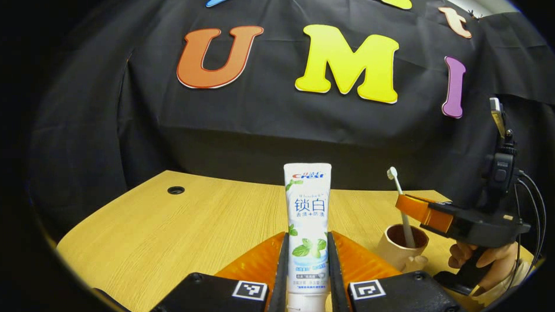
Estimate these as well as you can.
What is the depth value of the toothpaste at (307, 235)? 119mm.
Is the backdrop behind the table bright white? No, the backdrop is black.
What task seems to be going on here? Putting toothpaste on a toothbrush.
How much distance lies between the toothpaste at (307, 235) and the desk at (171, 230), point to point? Just about 319mm.
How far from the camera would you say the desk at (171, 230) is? About 306mm from the camera.
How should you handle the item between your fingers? Hold it gently, because squeezing the soft tube too hard could push out its contents.
